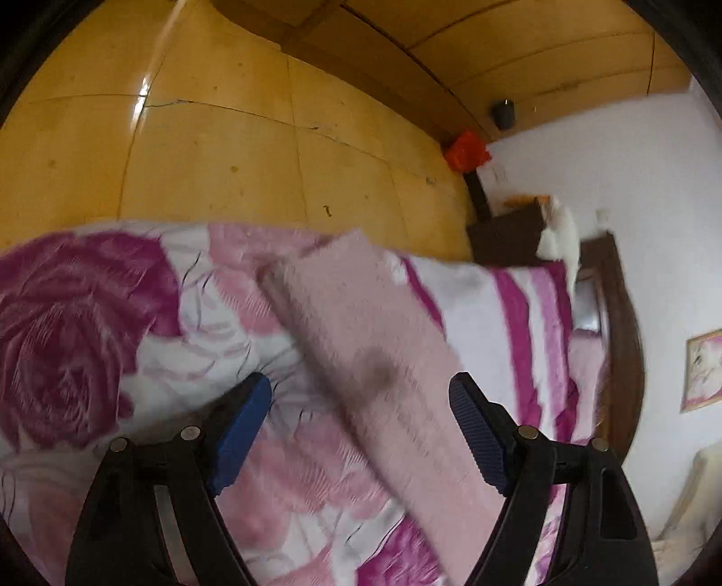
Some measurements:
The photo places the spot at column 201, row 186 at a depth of 54 cm.
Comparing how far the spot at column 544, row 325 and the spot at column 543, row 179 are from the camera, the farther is the spot at column 543, row 179.
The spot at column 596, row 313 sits 131 cm from the camera.
